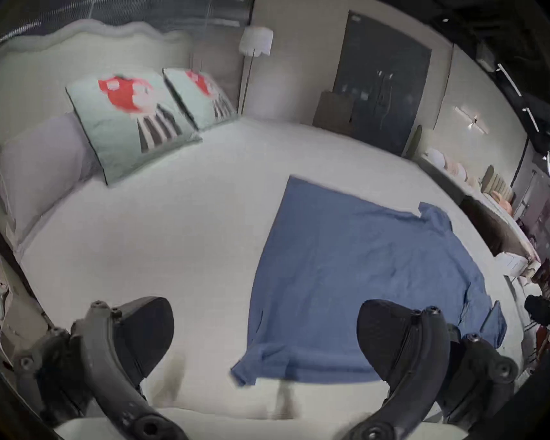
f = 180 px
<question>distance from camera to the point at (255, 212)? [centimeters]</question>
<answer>36.6 cm</answer>
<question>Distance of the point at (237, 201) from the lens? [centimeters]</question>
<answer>38.5 cm</answer>
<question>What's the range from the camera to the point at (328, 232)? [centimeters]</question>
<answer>35.7 cm</answer>
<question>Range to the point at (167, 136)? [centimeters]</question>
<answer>47.3 cm</answer>
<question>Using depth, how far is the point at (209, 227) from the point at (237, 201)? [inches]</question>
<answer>3.8 in</answer>
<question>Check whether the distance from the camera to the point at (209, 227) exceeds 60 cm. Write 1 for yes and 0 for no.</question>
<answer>0</answer>
